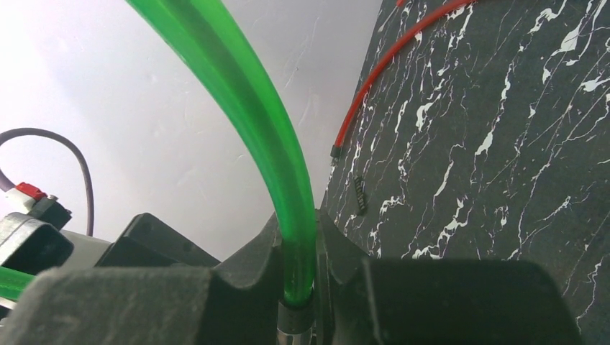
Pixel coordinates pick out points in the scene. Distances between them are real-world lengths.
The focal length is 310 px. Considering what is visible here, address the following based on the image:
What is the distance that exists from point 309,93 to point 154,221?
54.6 centimetres

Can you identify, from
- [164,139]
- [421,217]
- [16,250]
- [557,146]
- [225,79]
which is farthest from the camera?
[164,139]

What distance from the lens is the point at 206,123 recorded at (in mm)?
686

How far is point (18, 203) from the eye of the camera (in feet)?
0.62

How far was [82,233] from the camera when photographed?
2.321 feet

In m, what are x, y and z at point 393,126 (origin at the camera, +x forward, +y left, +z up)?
(0.509, -0.143, 0.081)

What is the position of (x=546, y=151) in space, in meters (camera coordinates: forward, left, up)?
(0.268, -0.209, 0.021)

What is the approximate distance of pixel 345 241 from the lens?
10.0cm

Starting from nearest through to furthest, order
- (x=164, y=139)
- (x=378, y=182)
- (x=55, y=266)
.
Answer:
(x=55, y=266), (x=378, y=182), (x=164, y=139)

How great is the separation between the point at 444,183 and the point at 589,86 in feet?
0.54

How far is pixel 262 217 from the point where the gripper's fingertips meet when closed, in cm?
66.4

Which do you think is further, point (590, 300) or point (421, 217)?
point (421, 217)

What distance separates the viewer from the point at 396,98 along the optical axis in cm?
51.4

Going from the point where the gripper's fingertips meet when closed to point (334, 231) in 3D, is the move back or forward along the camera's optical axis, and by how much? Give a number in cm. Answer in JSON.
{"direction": "back", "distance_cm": 3.8}

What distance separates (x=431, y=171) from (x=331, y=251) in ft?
1.14

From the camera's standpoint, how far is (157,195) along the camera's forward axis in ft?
2.35

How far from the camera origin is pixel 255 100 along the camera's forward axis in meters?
0.07

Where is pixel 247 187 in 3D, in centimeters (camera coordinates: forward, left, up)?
(76.2, 14.2, -3.0)

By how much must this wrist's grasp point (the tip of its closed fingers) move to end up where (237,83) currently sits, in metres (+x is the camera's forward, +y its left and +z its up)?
(-0.082, 0.013, 0.039)

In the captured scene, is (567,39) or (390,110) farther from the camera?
(390,110)

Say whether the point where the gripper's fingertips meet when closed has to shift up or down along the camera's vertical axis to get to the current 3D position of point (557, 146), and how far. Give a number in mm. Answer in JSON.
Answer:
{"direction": "up", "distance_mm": 44}

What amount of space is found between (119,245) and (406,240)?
34.2 cm

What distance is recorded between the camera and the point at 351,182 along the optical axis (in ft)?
2.03

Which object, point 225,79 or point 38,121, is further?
point 38,121

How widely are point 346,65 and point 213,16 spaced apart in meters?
0.70

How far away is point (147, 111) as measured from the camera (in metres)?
0.65

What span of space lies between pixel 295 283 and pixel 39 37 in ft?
2.38
